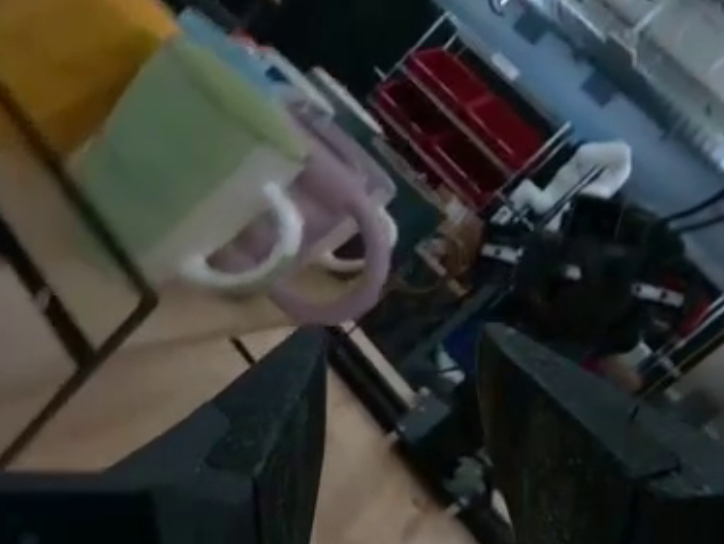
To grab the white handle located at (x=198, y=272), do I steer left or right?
Left
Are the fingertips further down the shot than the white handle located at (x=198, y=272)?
Yes
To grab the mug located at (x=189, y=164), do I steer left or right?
Left
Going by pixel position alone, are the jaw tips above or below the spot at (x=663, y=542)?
Above
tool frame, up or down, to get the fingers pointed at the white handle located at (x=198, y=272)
Down
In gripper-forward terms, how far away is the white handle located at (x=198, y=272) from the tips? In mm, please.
180mm
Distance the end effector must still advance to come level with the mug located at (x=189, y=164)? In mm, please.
167mm
